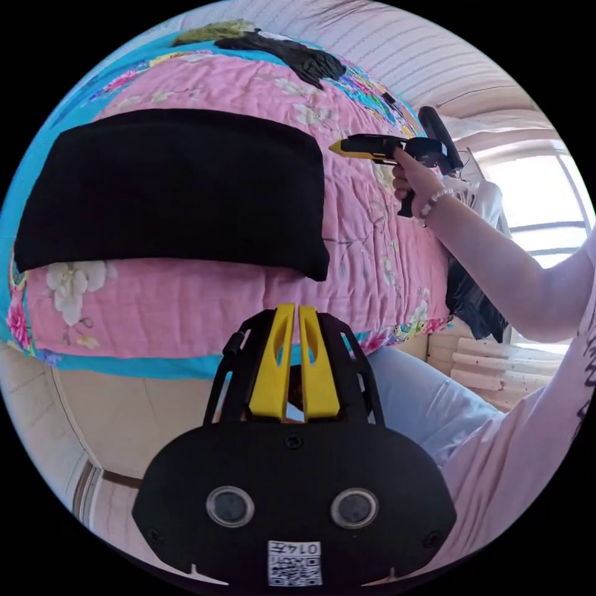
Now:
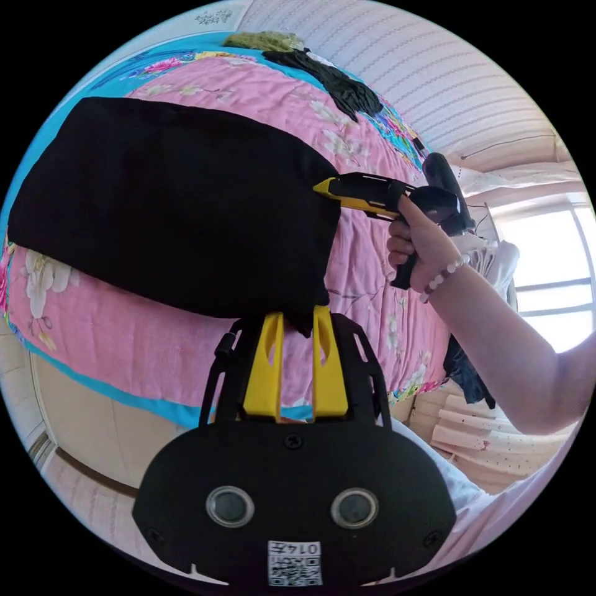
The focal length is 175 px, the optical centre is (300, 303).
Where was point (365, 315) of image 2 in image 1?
[360, 258]
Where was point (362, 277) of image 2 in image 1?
[352, 225]
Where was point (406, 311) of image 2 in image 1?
[398, 253]
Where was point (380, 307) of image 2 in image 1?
[372, 249]
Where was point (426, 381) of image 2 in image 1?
[431, 318]
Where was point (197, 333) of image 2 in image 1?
[231, 287]
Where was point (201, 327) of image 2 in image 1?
[234, 281]
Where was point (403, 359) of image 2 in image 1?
[403, 295]
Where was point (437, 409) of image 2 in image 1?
[451, 353]
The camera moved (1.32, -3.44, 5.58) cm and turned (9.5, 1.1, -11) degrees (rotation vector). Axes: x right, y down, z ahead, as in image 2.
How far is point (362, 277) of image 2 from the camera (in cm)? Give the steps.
Match in image 1: (352, 225)
Lens distortion: too large to triangulate
Depth by eye ≈ 30.1 cm
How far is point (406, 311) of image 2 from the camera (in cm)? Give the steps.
Match in image 1: (398, 253)
Lens distortion: too large to triangulate
Depth by eye ≈ 37.8 cm
